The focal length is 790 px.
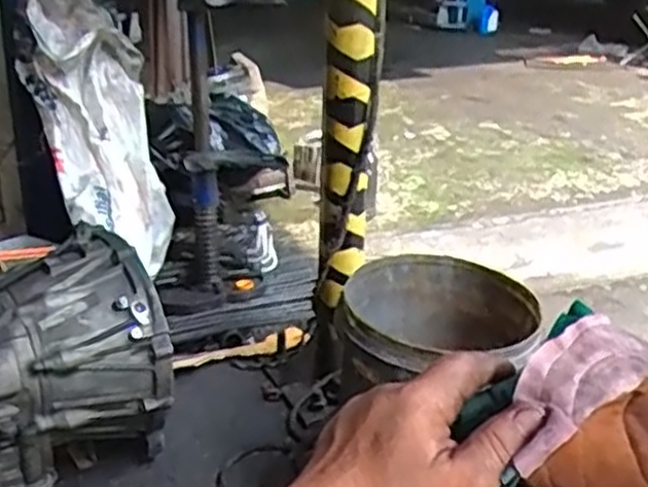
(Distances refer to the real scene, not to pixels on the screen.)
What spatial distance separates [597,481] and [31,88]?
5.039ft

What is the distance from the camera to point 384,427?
0.383 m

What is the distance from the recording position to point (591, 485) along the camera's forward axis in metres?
0.360

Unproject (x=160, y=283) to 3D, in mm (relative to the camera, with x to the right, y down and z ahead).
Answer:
(-386, 95, 1856)

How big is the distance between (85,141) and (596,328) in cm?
141.7

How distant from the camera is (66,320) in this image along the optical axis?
3.926 feet

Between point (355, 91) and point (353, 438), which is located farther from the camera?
point (355, 91)

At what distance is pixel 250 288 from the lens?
1870 millimetres

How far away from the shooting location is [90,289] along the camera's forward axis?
4.027 ft

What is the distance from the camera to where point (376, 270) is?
1281 millimetres

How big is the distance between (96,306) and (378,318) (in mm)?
454

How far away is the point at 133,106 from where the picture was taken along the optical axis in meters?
1.699

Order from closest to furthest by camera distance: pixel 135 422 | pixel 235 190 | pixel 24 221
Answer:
pixel 135 422
pixel 24 221
pixel 235 190

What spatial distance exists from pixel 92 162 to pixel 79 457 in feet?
1.983

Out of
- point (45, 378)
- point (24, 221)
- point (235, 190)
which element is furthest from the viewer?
point (235, 190)

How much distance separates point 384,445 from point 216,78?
2.234 metres

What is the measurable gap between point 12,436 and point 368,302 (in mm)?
608

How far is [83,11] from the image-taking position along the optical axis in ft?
5.350

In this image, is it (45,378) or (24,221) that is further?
(24,221)

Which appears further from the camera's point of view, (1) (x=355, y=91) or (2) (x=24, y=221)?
(2) (x=24, y=221)

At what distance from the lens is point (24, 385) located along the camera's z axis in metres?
1.170

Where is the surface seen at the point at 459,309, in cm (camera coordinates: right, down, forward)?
(23.0, 11.2, 135.0)

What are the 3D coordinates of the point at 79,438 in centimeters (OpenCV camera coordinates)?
(-41.1, 32.7, 131.7)
